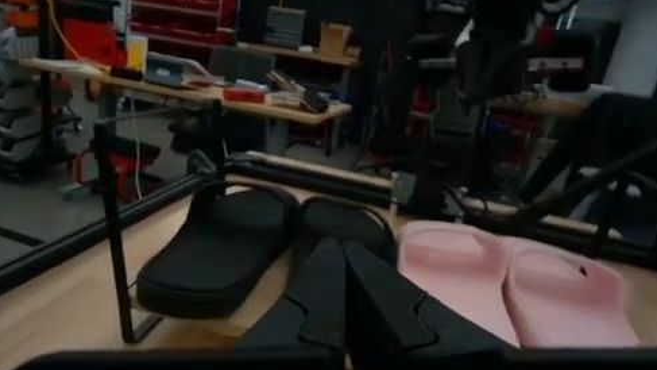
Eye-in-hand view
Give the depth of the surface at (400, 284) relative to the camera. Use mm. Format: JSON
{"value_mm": 81}
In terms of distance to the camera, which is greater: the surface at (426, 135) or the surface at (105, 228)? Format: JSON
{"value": "surface at (426, 135)"}
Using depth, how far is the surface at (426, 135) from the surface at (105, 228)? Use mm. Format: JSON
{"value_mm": 491}
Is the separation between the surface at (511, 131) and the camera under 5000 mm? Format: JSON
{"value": true}
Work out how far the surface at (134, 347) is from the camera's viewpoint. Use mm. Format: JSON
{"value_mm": 350}
